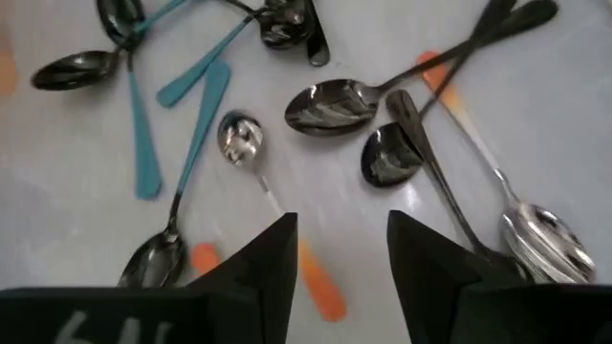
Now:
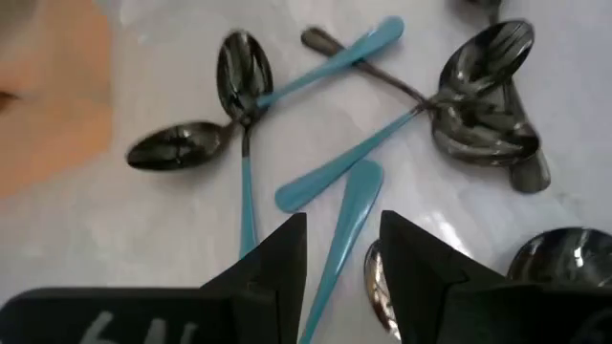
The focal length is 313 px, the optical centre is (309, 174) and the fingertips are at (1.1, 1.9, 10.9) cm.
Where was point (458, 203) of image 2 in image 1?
[278, 80]
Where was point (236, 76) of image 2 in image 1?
[112, 9]
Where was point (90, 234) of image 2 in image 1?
[13, 159]
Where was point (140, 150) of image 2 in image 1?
[43, 75]
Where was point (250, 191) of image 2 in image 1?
[137, 98]
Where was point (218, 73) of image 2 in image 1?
[99, 8]
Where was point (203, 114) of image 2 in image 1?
[94, 46]
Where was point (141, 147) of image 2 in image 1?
[43, 73]
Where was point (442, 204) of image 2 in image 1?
[268, 82]
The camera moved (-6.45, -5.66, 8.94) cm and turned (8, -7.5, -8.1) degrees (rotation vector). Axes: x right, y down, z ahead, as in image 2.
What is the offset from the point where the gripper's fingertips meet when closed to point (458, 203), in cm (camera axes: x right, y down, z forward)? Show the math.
Same point in image 1: (278, 80)
Lens distortion: small
Without the rotation = (278, 80) rotated by (-8, 7.5, 8.1) degrees = (329, 126)
Disparity in x = 329 - 458 = -129 px
Pixels from centre = 329 - 309 = 20 px
Depth = (focal length × move right - pixels from centre × move ahead) / disparity = (313 × (-6.45) - 20 × 8.94) / (-129) = (-2018.85 - 178.8) / (-129) = -2197.65 / (-129) = 17.0 cm
Right of the camera = (x - centre x) × depth / focal length = (458 - 309) × 17.0 / 313 = 8.1 cm
Down from the camera = (y - centre y) × depth / focal length = (203 - 174) × 17.0 / 313 = 1.6 cm
From the fingertips = (right, down, depth) - fingertips = (8.1, 1.6, 17.0) - (1.1, 1.9, 10.9) = (7.0, -0.3, 6.1) cm
If I closed now, would that point be between the fingertips? no
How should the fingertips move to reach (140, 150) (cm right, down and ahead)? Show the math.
Same point in image 1: (43, 75)
Lens distortion: small
Without the rotation = (43, 75) rotated by (-8, 7.5, 8.1) degrees = (126, 99)
Disparity in y = 99 - 150 = -51 px
Pixels from centre = 99 - 174 = -75 px
Depth = (focal length × move down - pixels from centre × move ahead) / disparity = (313 × (-5.66) - (-75) × 8.94) / (-51) = (-1771.58 - (-670.5)) / (-51) = -1101.08 / (-51) = 21.6 cm
Right of the camera = (x - centre x) × depth / focal length = (140 - 309) × 21.6 / 313 = -11.7 cm
Down from the camera = (y - centre y) × depth / focal length = (150 - 174) × 21.6 / 313 = -1.7 cm
From the fingertips = (right, down, depth) - fingertips = (-11.7, -1.7, 21.6) - (1.1, 1.9, 10.9) = (-12.8, -3.6, 10.7) cm
If I closed now, would that point be between the fingertips? no
